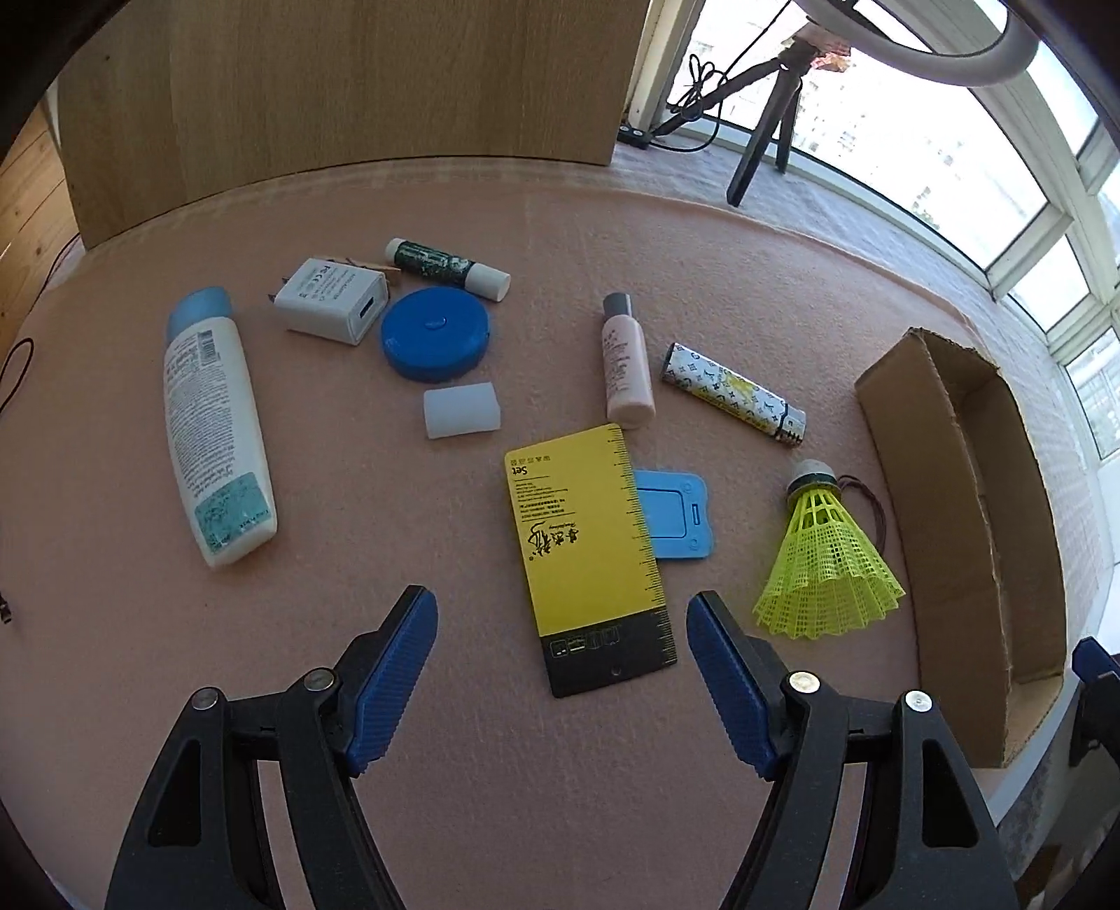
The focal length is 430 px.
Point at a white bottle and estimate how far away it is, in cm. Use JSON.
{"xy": [624, 342], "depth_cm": 18.3}
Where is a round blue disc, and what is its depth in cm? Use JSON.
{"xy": [437, 330], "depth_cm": 17.6}
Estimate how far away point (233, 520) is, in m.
0.123
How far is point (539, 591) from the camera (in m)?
0.148
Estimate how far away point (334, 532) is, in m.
0.148
